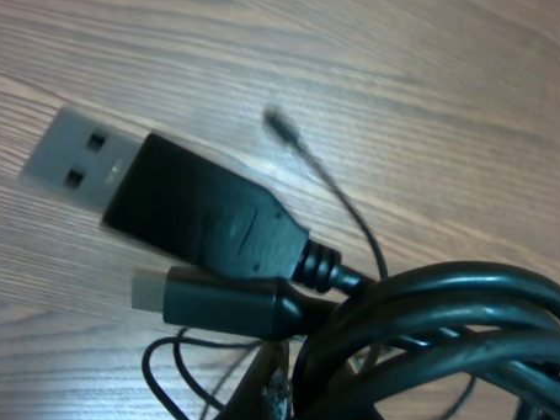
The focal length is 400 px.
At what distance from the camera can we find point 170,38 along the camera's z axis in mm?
330

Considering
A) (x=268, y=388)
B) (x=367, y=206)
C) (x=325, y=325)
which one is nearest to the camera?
(x=268, y=388)

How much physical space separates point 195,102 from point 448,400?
380mm

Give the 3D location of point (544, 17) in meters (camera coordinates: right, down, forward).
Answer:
(0.281, -0.204, 0.401)

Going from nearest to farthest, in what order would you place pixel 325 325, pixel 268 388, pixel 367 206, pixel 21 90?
1. pixel 268 388
2. pixel 325 325
3. pixel 21 90
4. pixel 367 206

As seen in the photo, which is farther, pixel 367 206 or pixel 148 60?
pixel 367 206

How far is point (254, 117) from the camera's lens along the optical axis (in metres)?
0.346

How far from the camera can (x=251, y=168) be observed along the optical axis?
1.140 feet

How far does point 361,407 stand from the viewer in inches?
2.38

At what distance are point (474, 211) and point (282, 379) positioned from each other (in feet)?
1.255

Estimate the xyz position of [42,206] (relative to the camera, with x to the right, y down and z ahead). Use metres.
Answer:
(-0.180, -0.003, 0.318)

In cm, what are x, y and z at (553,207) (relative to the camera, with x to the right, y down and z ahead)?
(30.0, -0.3, 41.4)

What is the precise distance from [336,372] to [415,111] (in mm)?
350

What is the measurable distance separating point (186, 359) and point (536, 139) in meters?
0.410

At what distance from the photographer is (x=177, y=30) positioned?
331 mm

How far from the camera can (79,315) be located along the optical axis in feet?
1.072

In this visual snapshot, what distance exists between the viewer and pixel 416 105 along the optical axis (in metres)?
0.376

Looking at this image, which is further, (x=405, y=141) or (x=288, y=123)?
(x=405, y=141)

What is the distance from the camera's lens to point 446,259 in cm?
39.1

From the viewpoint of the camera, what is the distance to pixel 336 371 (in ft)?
0.240

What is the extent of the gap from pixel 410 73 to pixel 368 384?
0.365 metres

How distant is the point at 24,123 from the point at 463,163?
38.4 cm

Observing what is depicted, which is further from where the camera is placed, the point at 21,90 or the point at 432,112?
the point at 432,112
